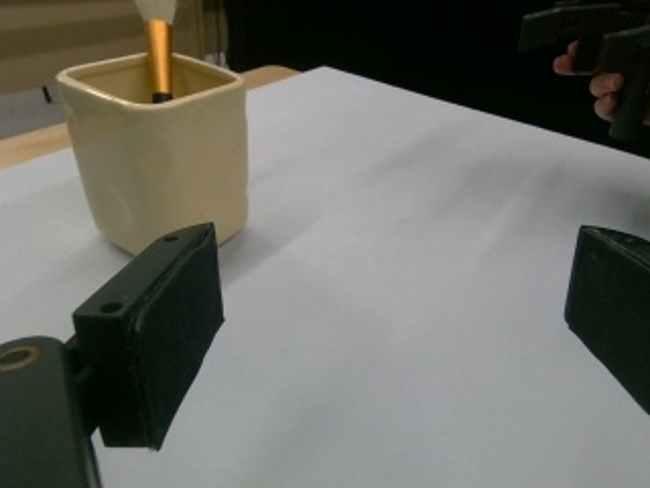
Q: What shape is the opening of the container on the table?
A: Square with rounded corners
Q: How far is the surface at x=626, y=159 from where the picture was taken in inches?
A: about 19.6 inches
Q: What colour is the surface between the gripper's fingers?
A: The surface is white, with a slightly greyish tint.
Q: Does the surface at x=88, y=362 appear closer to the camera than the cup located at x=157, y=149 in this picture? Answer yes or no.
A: yes
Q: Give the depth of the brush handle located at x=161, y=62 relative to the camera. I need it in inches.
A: about 11.3 inches
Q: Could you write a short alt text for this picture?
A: A brush stands in a cream cup on a white-covered table, seen between two dark gripper fingers.
